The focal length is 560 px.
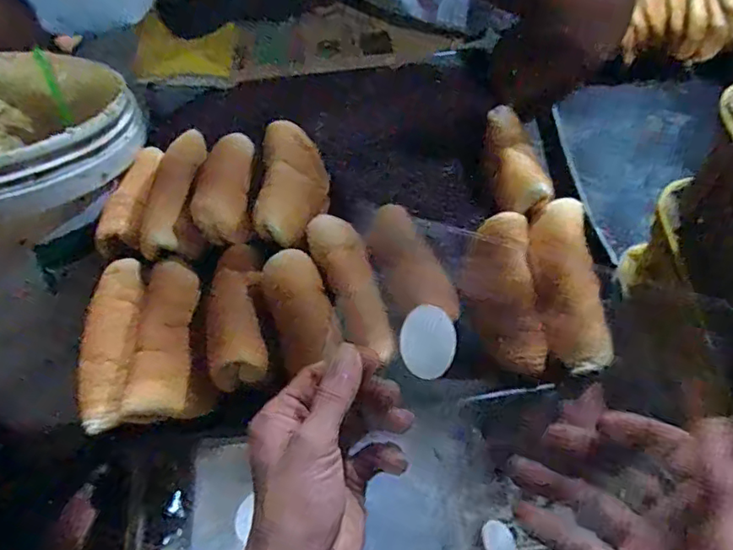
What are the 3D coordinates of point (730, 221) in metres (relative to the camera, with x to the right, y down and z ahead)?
(0.322, -0.047, 0.495)

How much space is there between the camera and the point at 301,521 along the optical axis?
283mm

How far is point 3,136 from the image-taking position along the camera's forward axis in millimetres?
645

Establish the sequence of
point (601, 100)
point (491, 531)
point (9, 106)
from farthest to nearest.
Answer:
point (601, 100), point (9, 106), point (491, 531)

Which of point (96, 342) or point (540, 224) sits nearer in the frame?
point (96, 342)

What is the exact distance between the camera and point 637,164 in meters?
0.982

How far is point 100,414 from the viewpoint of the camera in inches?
17.62

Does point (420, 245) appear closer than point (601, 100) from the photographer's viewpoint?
Yes

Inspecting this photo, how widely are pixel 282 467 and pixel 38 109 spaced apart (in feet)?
1.922

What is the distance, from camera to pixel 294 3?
2.372ft

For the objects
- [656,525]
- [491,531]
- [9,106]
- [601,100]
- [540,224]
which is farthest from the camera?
[601,100]

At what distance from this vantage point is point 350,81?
0.713 m

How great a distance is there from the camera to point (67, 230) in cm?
55.1

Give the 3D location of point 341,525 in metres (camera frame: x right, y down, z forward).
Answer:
(-0.013, 0.132, 0.295)

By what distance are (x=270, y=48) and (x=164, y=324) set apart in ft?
1.388

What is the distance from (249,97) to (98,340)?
0.392 metres

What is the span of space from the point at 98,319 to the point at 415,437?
0.294 meters

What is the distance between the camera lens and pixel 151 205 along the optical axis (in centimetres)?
51.4

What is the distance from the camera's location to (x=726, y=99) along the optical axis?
1.636 feet

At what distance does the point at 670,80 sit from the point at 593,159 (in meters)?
0.267

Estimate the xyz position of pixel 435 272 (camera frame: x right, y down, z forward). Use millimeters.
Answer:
(65, -3, 527)

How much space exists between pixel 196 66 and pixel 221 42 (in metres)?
0.044

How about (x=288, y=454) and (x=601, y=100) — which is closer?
(x=288, y=454)
